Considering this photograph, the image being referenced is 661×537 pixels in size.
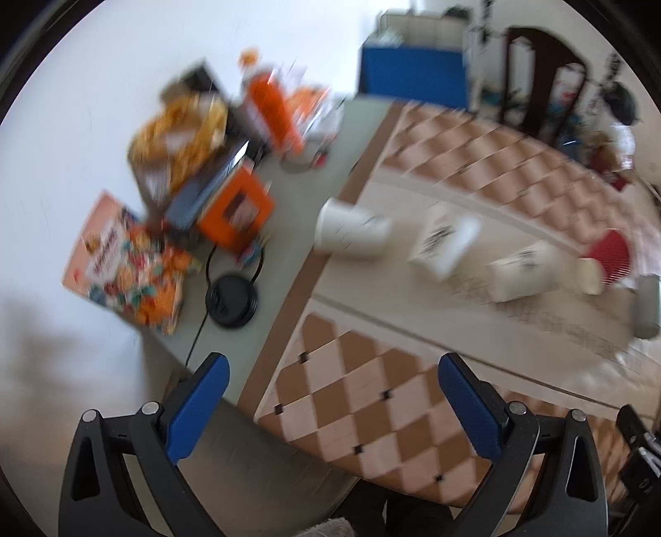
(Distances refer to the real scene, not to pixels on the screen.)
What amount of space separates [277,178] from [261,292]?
0.809ft

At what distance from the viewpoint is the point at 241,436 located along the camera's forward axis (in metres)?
0.83

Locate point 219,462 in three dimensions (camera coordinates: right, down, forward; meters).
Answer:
(-0.499, 0.809, 0.811)

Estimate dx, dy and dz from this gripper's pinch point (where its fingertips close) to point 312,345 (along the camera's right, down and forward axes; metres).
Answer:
(-0.029, 0.062, 0.230)

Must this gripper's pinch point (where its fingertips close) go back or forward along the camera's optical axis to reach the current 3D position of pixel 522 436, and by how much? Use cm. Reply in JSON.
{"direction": "back", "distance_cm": 7.9}

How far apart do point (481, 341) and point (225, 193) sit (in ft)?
1.44

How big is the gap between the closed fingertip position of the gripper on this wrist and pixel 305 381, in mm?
245

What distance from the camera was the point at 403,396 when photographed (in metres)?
0.31

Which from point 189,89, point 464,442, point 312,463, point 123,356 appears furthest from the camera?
point 312,463

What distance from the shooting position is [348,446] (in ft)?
0.98

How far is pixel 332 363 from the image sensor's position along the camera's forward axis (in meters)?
0.35

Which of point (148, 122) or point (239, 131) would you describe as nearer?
point (148, 122)

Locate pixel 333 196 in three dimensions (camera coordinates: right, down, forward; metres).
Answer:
(0.001, -0.150, 0.443)

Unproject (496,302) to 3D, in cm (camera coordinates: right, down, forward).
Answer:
(24.8, 3.6, 32.3)

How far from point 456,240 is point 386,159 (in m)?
0.24

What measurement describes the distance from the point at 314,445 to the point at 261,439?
0.68 m

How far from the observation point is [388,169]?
0.44 m

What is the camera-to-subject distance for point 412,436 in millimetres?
287

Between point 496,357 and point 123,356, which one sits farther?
point 123,356

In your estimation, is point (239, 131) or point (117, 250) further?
point (239, 131)

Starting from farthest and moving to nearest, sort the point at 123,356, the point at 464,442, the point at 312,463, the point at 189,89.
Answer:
1. the point at 312,463
2. the point at 123,356
3. the point at 189,89
4. the point at 464,442

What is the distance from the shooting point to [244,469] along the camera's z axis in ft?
2.56

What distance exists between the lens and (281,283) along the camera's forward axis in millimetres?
406

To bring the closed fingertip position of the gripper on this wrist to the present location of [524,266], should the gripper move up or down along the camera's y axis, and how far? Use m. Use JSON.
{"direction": "up", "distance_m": 0.052}

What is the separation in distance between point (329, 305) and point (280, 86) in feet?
1.28

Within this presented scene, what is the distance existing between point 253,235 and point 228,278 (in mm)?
95

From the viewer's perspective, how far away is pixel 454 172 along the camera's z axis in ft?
1.35
